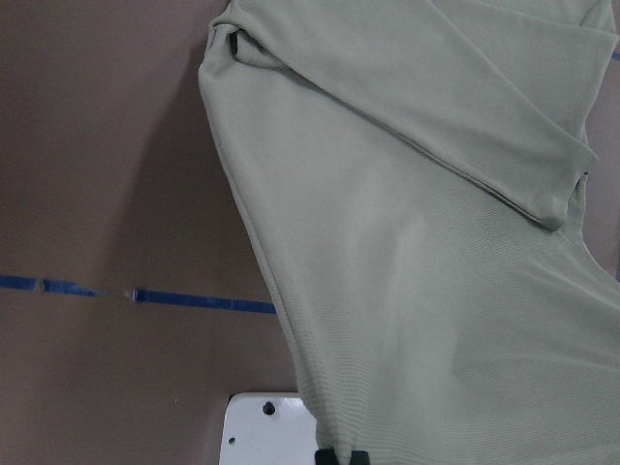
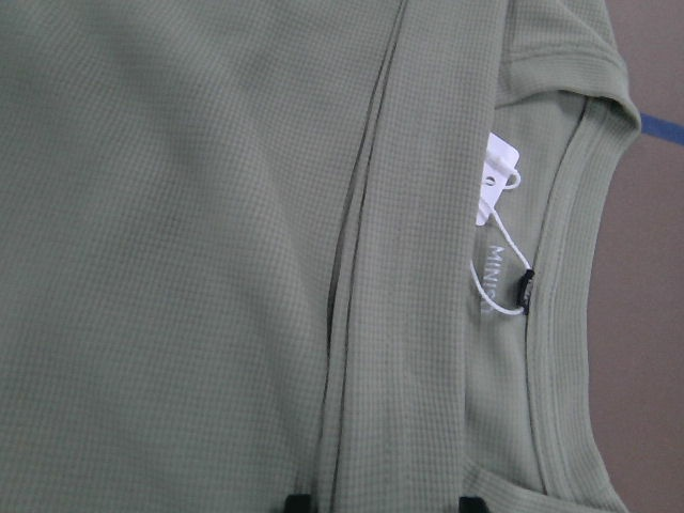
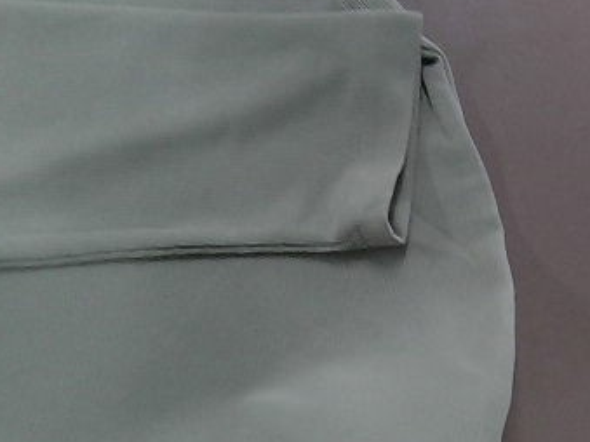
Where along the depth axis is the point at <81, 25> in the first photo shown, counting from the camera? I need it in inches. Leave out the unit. 14.8
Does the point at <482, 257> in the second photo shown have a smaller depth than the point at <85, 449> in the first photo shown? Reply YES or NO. YES
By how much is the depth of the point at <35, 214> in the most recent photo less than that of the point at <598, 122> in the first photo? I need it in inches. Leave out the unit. 6.1
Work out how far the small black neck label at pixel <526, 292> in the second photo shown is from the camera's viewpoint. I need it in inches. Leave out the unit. 7.2
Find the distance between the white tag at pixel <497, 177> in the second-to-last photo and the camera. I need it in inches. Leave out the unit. 7.9
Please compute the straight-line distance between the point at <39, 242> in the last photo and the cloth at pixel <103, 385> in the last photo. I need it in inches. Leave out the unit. 3.2
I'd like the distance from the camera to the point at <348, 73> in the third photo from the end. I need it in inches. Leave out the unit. 17.4
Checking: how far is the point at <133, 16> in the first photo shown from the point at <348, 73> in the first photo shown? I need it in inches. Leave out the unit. 7.9
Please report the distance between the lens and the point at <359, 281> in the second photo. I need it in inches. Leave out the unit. 6.8
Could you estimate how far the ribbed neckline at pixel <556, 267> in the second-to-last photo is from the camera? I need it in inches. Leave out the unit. 7.6
